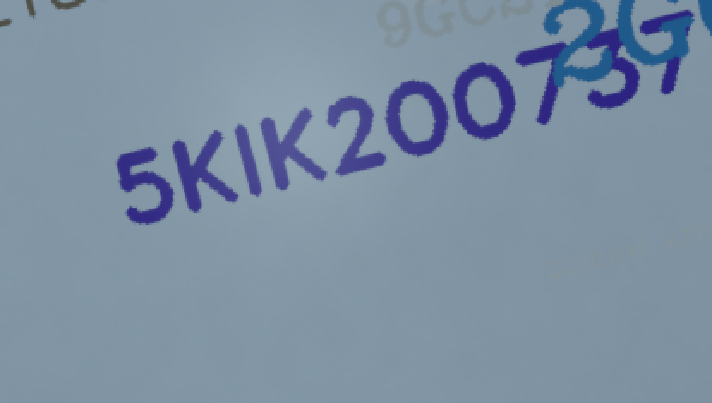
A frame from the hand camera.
| the spot at pixel (436,12) range from camera | 16 centimetres |
| the spot at pixel (287,126) distance from the spot at pixel (462,355) | 5 centimetres |
| camera depth of the spot at pixel (9,364) | 16 centimetres |
| depth of the spot at pixel (385,136) | 16 centimetres |
